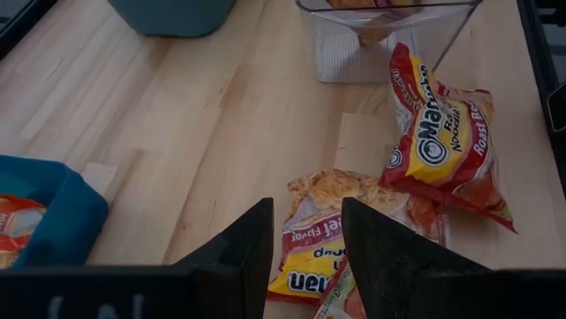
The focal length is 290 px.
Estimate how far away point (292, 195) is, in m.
0.228
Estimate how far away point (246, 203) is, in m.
0.266
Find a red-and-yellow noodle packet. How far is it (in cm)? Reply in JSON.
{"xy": [440, 165], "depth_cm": 20.1}
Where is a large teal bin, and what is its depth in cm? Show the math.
Position in the image: (172, 18)
Endpoints: (123, 18), (225, 18)
Size in pixels = 225 − 123 = 102 px
Physical size ≈ 14.0 cm
Depth = focal length × physical size / size in pixels = 290 × 14.0 / 102 = 39.8 cm
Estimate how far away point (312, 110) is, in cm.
31.2
